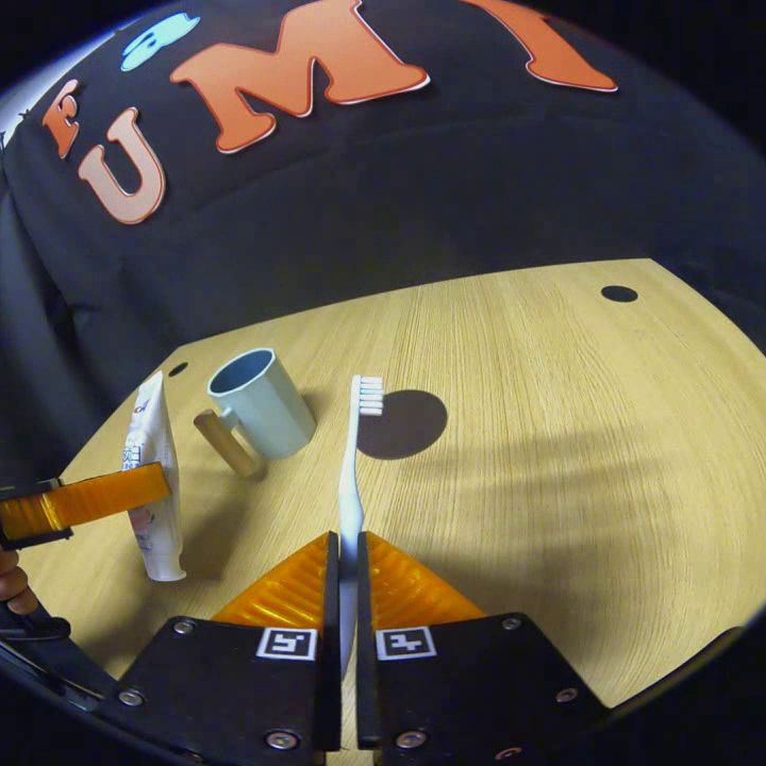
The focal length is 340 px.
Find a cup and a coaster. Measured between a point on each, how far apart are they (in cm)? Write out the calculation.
Cup: at (261, 404), depth ≈ 28.5 cm
Coaster: at (404, 422), depth ≈ 29.1 cm
Offset in the image plane ≈ 12.4 cm
Depth offset = 29.1 − 28.5 = 0.6 cm
Distance = √(offset in the image plane² + depth offset²) = √(12.4² + 0.6²) = 12.4 cm
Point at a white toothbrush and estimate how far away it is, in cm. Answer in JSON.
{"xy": [351, 504], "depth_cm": 14.5}
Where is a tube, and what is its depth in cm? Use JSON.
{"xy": [160, 544], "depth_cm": 18.9}
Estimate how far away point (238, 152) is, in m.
0.383
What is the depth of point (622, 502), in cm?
14.9
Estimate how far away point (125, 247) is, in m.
0.576
